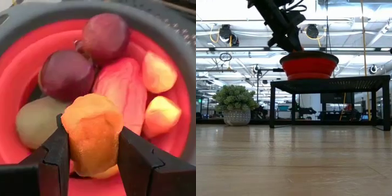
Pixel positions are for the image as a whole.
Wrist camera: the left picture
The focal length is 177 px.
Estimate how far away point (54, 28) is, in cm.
18.9
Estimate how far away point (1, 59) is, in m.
0.170
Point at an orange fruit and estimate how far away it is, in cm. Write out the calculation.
Location: (91, 133)
Opposite edges: (85, 95), (105, 171)
Apparent span = √((105 - 85)² + (171 - 95)²) = 79 px
Real span ≈ 4.2 cm
Depth = focal length · real span / apparent span = 177 · 4.2 / 79 = 9.4 cm
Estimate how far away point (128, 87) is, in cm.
15.6
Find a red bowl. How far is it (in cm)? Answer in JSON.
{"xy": [10, 81], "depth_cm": 17.5}
